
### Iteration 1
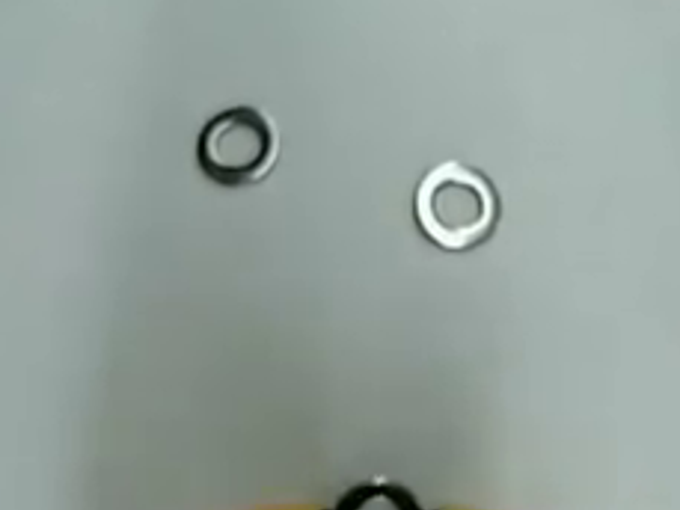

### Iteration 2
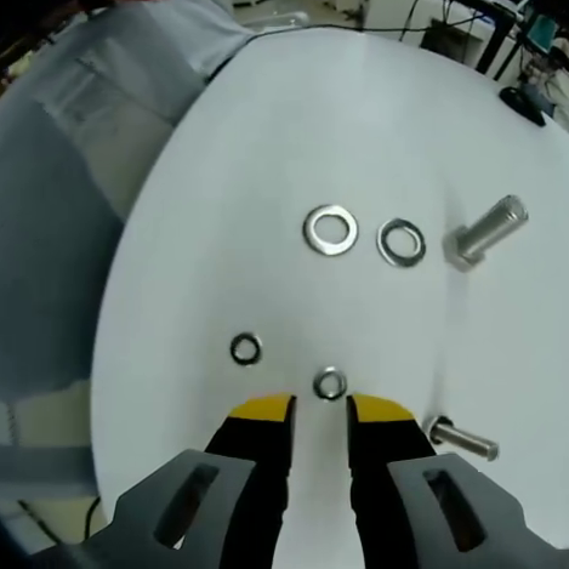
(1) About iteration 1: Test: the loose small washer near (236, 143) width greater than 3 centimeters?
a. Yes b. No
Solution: b
